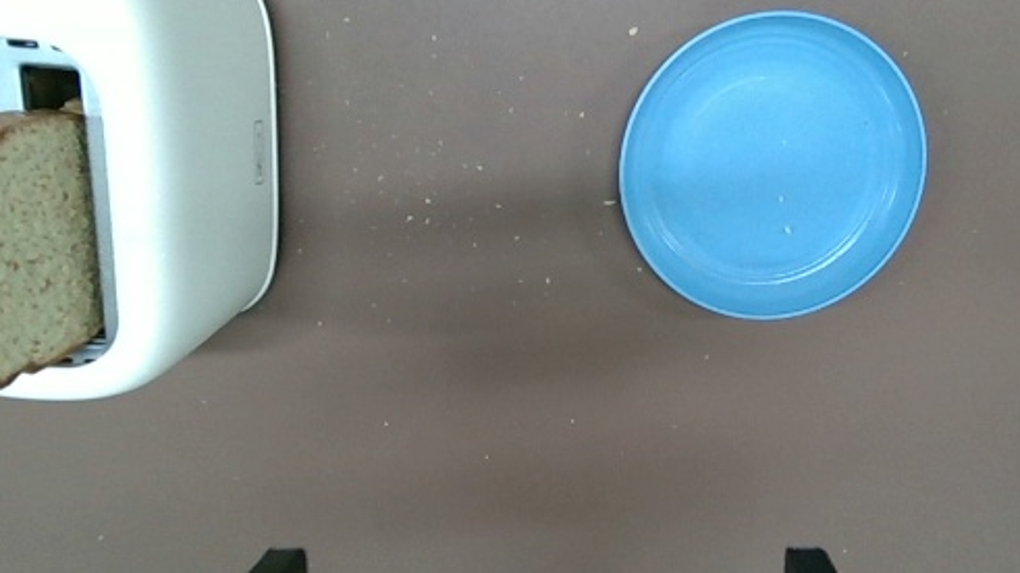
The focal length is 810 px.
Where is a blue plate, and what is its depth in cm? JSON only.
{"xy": [775, 160], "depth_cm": 53.0}
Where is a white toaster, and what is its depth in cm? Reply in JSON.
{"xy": [190, 127], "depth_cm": 38.5}
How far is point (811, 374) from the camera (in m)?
0.580
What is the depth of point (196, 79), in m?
0.391
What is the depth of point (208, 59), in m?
0.403
